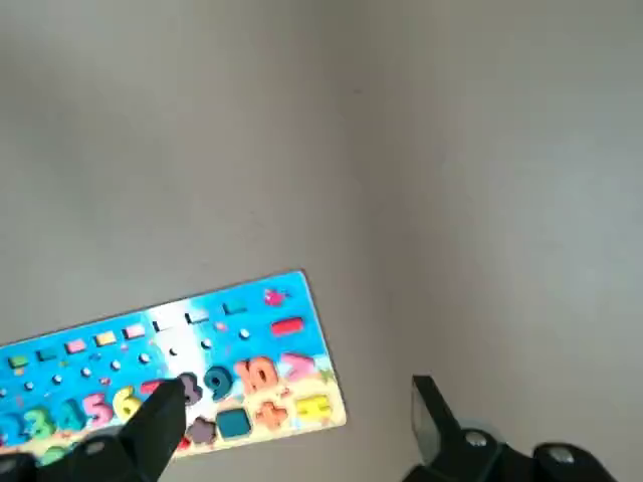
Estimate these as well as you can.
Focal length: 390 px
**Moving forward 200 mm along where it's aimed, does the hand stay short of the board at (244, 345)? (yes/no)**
yes

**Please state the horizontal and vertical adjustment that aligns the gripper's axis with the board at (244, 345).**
left: 77 mm, down: 87 mm

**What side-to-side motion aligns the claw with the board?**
left: 77 mm

